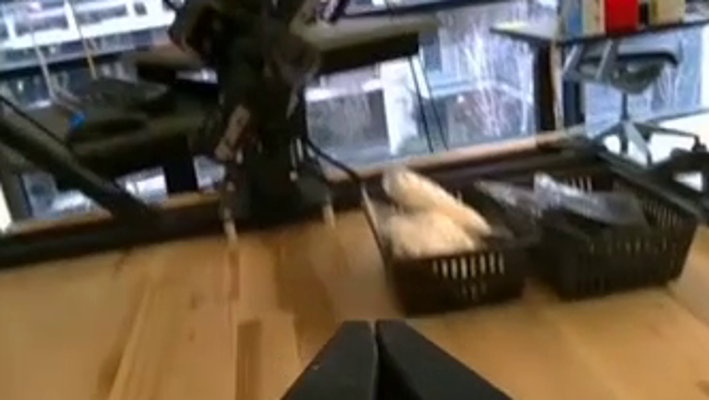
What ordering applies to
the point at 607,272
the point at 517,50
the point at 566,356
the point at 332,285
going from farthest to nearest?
the point at 517,50 → the point at 332,285 → the point at 607,272 → the point at 566,356

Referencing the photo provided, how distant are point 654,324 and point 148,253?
19.30 inches

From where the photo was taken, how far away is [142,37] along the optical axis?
11.394ft

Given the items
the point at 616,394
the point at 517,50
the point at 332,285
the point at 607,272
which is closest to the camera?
the point at 616,394

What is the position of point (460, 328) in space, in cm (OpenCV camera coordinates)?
(7.4, 9.1, 49.4)

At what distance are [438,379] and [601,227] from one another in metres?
0.452

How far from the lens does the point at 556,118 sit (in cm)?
277.3

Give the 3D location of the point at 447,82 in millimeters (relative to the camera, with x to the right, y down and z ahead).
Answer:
(481, -612, 3691)

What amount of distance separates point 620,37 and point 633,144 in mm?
1343

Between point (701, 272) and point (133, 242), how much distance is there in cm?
54.7

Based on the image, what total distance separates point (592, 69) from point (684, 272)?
3157mm

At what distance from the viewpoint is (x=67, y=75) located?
3461 millimetres

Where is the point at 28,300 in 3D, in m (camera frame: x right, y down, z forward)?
(-0.310, 0.096, 0.641)

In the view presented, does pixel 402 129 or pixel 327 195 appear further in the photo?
pixel 402 129

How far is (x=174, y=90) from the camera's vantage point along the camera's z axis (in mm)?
1212

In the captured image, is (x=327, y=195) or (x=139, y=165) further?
(x=139, y=165)

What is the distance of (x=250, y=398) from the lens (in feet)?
1.435

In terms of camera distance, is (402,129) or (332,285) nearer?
(332,285)

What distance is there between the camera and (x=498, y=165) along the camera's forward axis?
806 mm

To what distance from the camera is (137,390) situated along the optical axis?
0.465 m

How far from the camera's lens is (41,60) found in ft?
11.276

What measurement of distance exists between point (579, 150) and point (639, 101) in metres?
3.306

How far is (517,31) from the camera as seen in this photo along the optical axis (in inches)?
109.16
